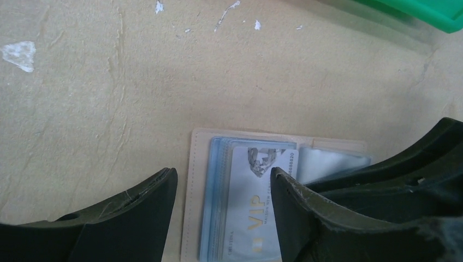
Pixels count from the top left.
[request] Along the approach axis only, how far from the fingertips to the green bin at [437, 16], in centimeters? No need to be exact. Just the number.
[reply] 12
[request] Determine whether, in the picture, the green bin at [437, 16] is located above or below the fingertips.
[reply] above
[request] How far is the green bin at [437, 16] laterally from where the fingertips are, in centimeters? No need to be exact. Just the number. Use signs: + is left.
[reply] -17
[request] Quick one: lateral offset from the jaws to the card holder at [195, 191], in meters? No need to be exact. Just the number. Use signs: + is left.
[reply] +0.02
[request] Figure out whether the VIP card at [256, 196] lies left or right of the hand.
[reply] right
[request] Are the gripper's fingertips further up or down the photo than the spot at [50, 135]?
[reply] down
